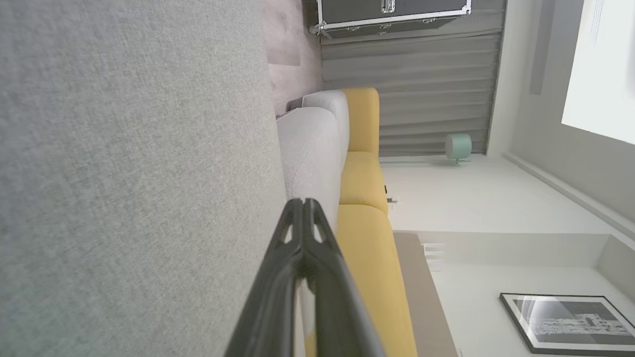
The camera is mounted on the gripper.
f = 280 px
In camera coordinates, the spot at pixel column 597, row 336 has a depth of 140cm.
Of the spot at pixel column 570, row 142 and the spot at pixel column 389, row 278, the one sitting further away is the spot at pixel column 570, row 142.
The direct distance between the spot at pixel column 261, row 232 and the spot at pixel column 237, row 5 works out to 23cm.
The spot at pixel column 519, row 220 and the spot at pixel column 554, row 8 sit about 225cm from each other.
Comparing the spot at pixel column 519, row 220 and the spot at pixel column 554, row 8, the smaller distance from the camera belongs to the spot at pixel column 519, row 220.
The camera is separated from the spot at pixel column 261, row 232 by 31cm.
